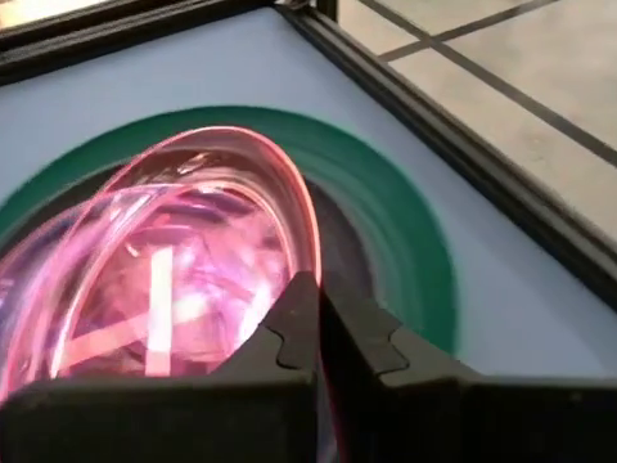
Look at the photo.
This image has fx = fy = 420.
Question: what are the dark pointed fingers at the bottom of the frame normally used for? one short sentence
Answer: They're used to grip and pick things up.

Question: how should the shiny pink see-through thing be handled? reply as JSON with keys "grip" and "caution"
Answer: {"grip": "pinch the thin curved edge gently", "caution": "it looks thin, so don't squeeze hard"}

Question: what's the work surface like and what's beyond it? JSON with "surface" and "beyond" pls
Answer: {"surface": "flat, pale blue-grey, with a dark raised border", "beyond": "light tiles with dark joints"}

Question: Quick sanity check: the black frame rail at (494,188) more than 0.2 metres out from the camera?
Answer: yep

